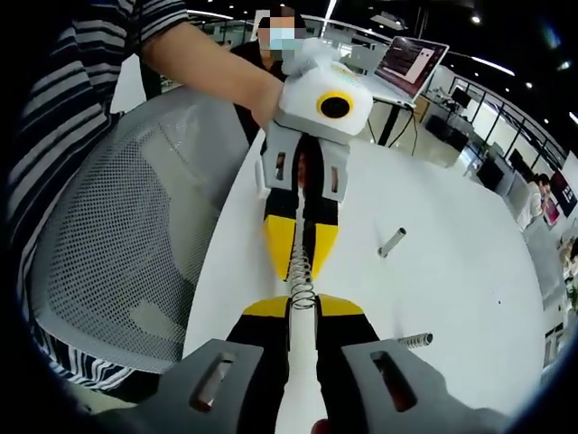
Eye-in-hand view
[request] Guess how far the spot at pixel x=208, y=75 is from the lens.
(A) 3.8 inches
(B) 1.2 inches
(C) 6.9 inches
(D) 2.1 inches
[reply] (C) 6.9 inches
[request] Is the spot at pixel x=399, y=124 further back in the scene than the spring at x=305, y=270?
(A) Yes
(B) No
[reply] (A) Yes
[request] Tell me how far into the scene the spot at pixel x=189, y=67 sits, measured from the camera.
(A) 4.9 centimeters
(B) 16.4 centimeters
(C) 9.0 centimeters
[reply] (B) 16.4 centimeters
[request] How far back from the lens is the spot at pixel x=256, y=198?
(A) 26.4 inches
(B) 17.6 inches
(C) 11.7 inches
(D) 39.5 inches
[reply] (C) 11.7 inches
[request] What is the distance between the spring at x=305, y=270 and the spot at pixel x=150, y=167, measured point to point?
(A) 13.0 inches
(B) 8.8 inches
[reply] (B) 8.8 inches
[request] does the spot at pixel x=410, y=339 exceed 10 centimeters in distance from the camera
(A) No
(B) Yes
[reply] (B) Yes
